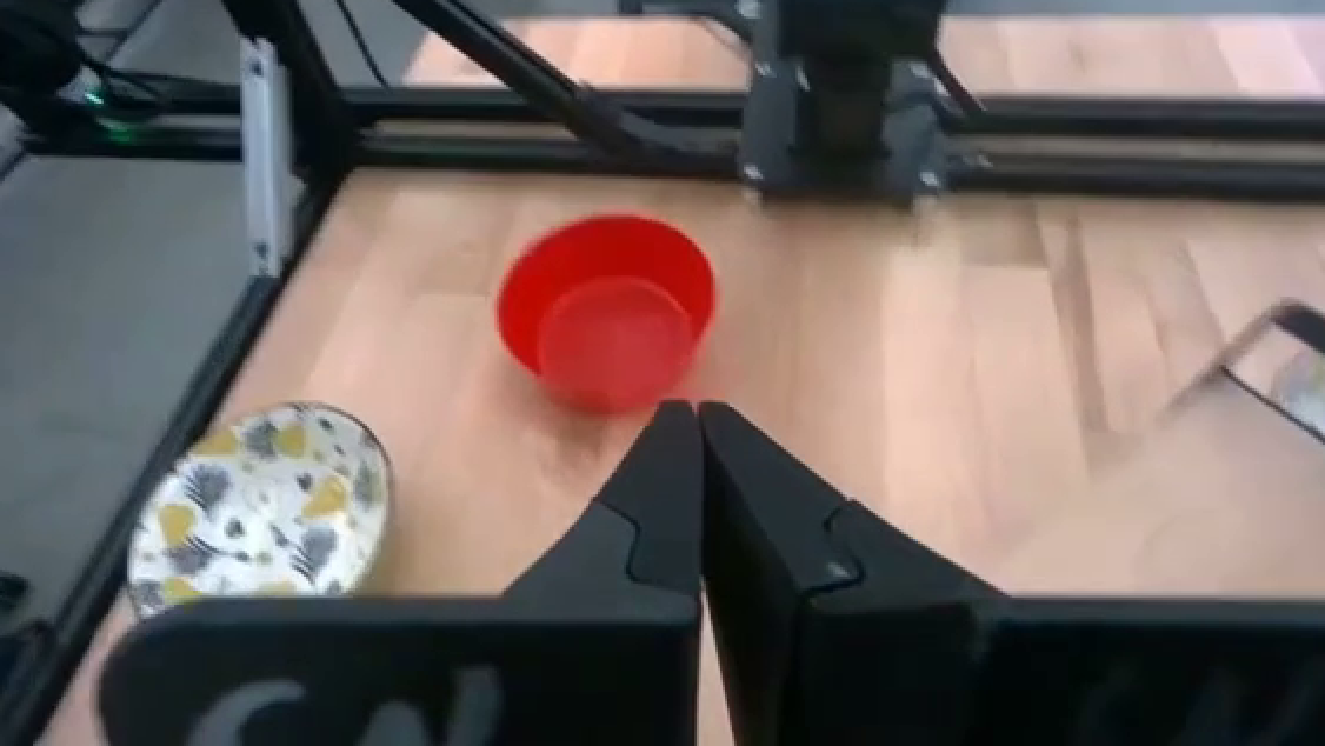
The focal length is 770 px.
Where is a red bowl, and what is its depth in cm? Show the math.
Location: (608, 288)
Opposite edges: (539, 378), (684, 233)
Size in the image = √((684 − 539)² + (378 − 233)²) = 205 px
Real size ≈ 11.8 cm
Distance from the camera = focal length × real size ÷ size in the image = 770 × 11.8 ÷ 205 = 44.3 cm
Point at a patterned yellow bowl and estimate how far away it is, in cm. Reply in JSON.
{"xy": [264, 521], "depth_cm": 39.3}
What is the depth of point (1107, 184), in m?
0.475
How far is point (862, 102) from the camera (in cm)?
46.1
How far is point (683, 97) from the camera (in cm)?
56.1
